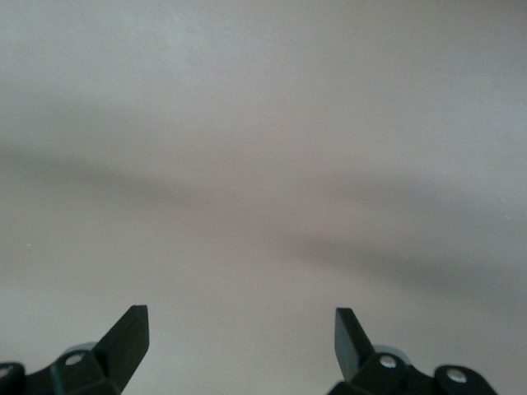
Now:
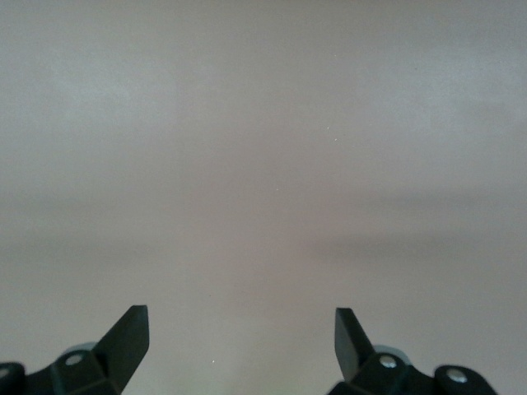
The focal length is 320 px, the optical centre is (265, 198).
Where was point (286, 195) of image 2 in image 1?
[419, 267]
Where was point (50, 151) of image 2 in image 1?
[142, 142]
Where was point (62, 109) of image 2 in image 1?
[169, 95]
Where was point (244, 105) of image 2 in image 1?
[405, 145]
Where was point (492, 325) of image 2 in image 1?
out of view
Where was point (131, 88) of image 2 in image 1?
[264, 88]
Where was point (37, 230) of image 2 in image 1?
[105, 229]
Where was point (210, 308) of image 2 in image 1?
[281, 364]
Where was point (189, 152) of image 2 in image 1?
[314, 186]
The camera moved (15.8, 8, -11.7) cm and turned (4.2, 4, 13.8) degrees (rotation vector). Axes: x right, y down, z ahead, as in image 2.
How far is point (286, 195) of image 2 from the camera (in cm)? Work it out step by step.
Same point in image 1: (419, 267)
Lens distortion: small
Without the rotation = (419, 267) rotated by (-4.2, -4, -13.8) degrees = (409, 253)
Shift in x = 409 − 286 = 123 px
Pixels from centre = 409 − 265 = 144 px
Depth = (focal length × move right − pixels from centre × move ahead) ÷ shift = (320 × 15.8 − 144 × (-11.7)) ÷ 123 = (5056 − (-1684.8)) ÷ 123 = 6740.8 ÷ 123 = 54.8 cm
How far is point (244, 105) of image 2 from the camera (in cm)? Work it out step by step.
Same point in image 1: (405, 145)
Lens distortion: small
Without the rotation = (405, 145) rotated by (-4.2, -4, -13.8) degrees = (365, 142)
Shift in x = 365 − 244 = 121 px
Pixels from centre = 365 − 265 = 100 px
Depth = (focal length × move right − pixels from centre × move ahead) ÷ shift = (320 × 15.8 − 100 × (-11.7)) ÷ 121 = (5056 − (-1170)) ÷ 121 = 6226 ÷ 121 = 51.5 cm
